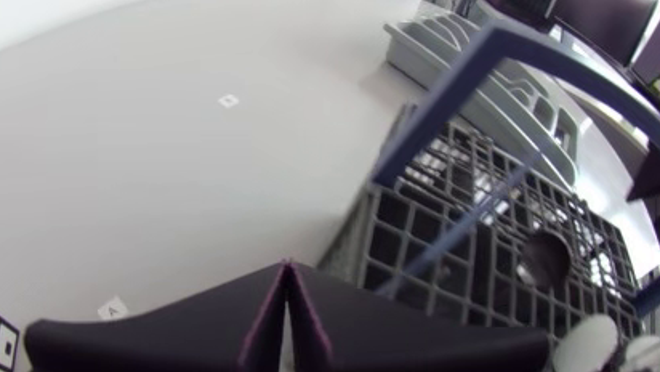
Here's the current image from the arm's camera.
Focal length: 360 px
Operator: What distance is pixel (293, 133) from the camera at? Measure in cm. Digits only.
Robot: 34.9
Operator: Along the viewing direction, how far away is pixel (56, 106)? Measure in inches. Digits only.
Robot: 10.7
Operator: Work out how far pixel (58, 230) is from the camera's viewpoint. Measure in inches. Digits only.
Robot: 8.2
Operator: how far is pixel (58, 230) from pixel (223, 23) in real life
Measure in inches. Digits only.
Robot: 14.3
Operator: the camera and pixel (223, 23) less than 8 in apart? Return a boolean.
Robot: false
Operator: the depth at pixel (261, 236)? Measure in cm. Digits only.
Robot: 26.7
